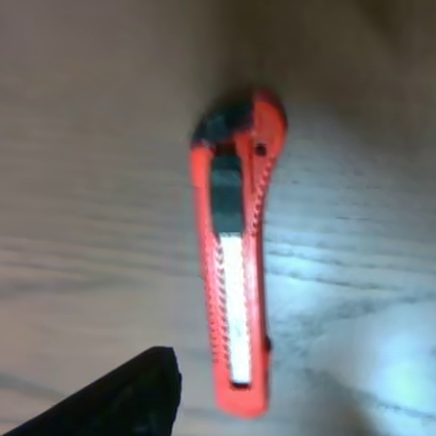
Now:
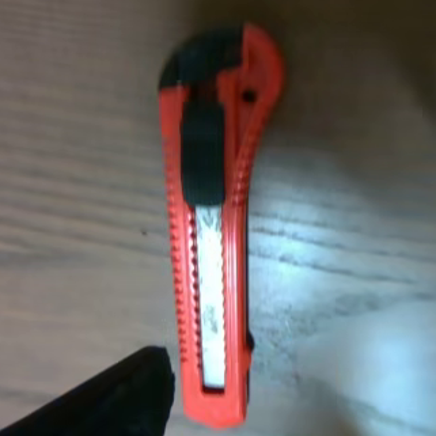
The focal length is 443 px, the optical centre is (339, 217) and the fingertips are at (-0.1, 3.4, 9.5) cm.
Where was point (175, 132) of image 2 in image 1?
[204, 179]
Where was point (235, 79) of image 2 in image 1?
[249, 137]
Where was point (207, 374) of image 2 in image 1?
[234, 372]
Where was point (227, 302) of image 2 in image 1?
[250, 312]
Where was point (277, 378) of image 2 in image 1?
[292, 373]
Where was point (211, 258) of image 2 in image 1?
[234, 277]
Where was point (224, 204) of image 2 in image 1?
[244, 234]
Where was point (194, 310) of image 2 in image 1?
[222, 319]
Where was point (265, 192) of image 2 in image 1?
[275, 222]
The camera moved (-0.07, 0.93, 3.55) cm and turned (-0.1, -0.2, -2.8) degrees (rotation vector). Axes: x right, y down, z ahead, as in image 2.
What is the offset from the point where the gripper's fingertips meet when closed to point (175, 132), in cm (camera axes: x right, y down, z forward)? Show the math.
Same point in image 1: (204, 179)
Lens distortion: small
With the camera's turn undone = (204, 179) rotated by (0.1, 0.2, 2.8) degrees = (208, 172)
Shift in y = 172 − 132 = 40 px
Pixels from centre = 172 − 217 = -45 px
Depth = (focal length × move down − pixels from centre × move ahead) ÷ shift = (443 × 0.93 − (-45) × 3.55) ÷ 40 = (411.99 − (-159.75)) ÷ 40 = 571.74 ÷ 40 = 14.3 cm
Right of the camera = (x − centre x) × depth ÷ focal length = (175 − 339) × 14.3 ÷ 443 = -5.3 cm
Down from the camera = (y − centre y) × depth ÷ focal length = (132 − 217) × 14.3 ÷ 443 = -2.7 cm
Offset = (right, down, depth) − fingertips = (-5.3, -2.7, 14.3) − (-0.1, 3.4, 9.5) = (-5.2, -6.1, 4.8) cm
Between the fingers? no
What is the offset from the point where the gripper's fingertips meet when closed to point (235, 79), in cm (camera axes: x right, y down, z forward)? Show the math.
Same point in image 1: (249, 137)
Lens distortion: small
With the camera's turn undone = (249, 137) rotated by (0.1, 0.2, 2.8) degrees = (255, 132)
Shift in y = 132 − 79 = 53 px
Pixels from centre = 132 − 217 = -85 px
Depth = (focal length × move down − pixels from centre × move ahead) ÷ shift = (443 × 0.93 − (-85) × 3.55) ÷ 53 = (411.99 − (-301.75)) ÷ 53 = 713.74 ÷ 53 = 13.5 cm
Right of the camera = (x − centre x) × depth ÷ focal length = (235 − 339) × 13.5 ÷ 443 = -3.2 cm
Down from the camera = (y − centre y) × depth ÷ focal length = (79 − 217) × 13.5 ÷ 443 = -4.2 cm
Offset = (right, down, depth) − fingertips = (-3.2, -4.2, 13.5) − (-0.1, 3.4, 9.5) = (-3.1, -7.6, 4.0) cm
Between the fingers? no
